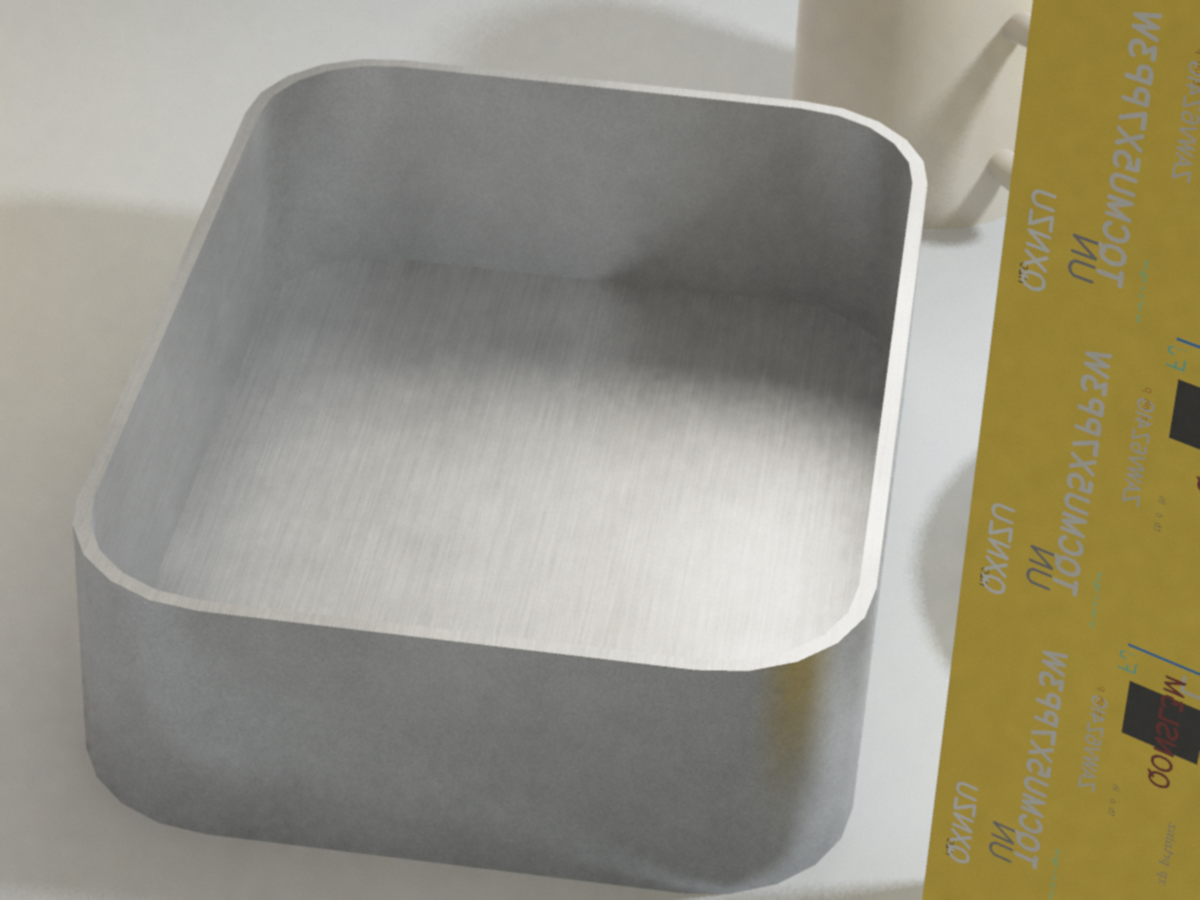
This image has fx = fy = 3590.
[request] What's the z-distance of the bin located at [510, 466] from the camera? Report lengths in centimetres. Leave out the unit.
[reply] 100.9
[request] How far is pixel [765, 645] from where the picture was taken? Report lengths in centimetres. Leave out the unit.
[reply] 94.8
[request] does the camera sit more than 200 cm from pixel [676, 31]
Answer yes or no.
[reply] no
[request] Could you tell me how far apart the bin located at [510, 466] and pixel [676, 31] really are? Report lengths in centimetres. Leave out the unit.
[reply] 26.4
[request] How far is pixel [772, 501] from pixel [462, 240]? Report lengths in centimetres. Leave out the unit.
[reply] 14.7
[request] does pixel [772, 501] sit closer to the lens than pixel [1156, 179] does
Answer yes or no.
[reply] no
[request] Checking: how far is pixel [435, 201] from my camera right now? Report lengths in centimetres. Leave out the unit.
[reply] 108.0
